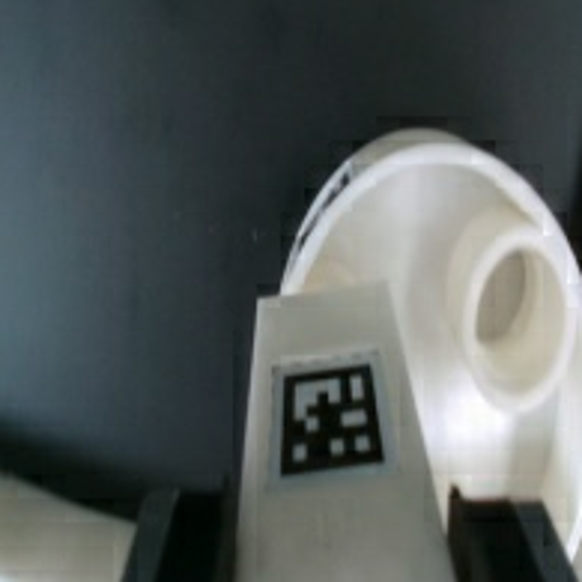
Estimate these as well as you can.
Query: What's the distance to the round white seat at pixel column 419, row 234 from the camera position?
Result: ~15.7 cm.
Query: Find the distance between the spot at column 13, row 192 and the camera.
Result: ~17.0 cm.
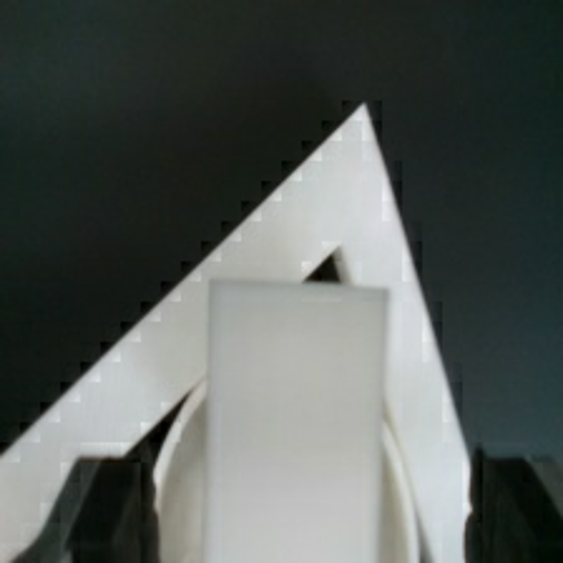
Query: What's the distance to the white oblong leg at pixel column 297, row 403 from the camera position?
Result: ~10.1 cm.
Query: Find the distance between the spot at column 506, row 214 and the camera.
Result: ~17.1 cm.
